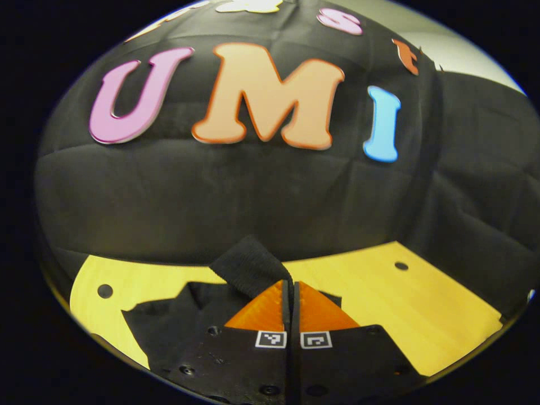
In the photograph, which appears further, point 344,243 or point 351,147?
point 344,243

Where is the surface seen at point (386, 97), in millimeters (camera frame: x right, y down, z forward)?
(378, -416, 409)

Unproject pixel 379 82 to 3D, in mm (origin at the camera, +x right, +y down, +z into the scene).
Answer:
(358, -482, 392)

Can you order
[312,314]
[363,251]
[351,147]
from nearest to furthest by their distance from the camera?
1. [312,314]
2. [351,147]
3. [363,251]

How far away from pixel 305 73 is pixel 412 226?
2.464 ft

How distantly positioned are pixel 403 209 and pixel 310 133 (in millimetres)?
506

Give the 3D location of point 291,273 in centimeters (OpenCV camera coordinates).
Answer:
(5.2, 21.4, 43.9)

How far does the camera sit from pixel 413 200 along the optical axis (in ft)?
1.822

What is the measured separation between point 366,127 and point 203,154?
466 mm

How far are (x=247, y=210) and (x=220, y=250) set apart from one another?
0.502ft

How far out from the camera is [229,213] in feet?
1.432

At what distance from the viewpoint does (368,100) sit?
0.415m

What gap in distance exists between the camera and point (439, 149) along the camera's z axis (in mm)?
440

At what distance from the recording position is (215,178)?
0.394m

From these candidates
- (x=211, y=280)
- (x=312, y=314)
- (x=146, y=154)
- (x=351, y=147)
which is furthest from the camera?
(x=351, y=147)

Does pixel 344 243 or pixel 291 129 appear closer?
pixel 291 129

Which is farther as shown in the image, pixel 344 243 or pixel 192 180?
pixel 344 243

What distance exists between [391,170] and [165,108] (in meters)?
0.696

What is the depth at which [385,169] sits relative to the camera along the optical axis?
0.493m

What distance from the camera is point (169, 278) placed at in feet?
1.128

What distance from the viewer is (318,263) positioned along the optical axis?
0.486 m

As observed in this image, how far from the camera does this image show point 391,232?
1.931 feet

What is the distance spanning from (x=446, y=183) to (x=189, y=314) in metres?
0.894
